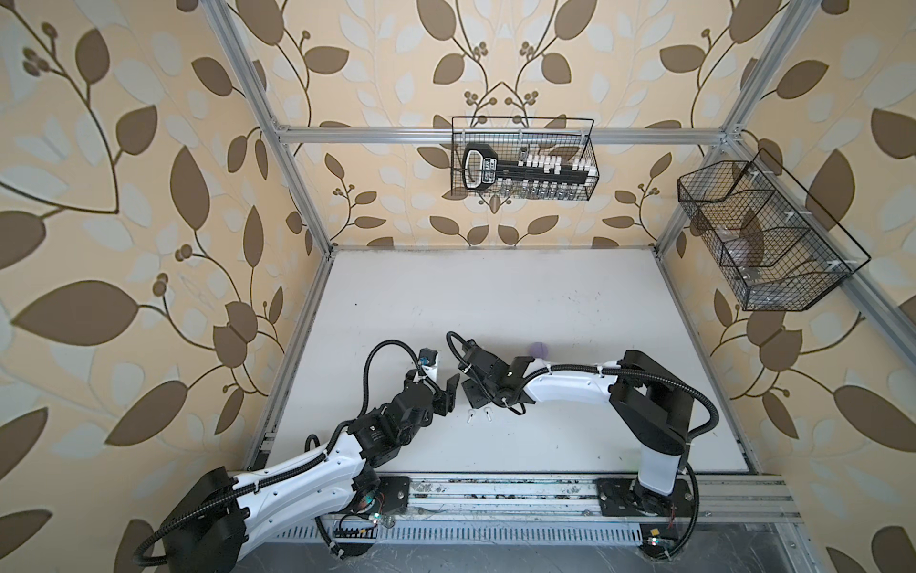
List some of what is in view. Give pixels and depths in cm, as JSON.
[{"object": "aluminium base rail", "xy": [432, 499], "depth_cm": 76.3}, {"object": "black tool rack with handle", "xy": [482, 168], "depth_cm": 84.7}]
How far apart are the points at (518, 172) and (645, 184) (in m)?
0.48
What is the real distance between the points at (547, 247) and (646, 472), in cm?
78.6
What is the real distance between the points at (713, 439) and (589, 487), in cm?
33.2
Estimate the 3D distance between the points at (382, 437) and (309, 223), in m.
0.82
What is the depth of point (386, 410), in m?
0.63
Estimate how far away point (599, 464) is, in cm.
80.2
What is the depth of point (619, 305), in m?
1.07
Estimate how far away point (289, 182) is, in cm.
103.3
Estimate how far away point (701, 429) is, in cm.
48.8
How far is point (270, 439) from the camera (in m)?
0.86
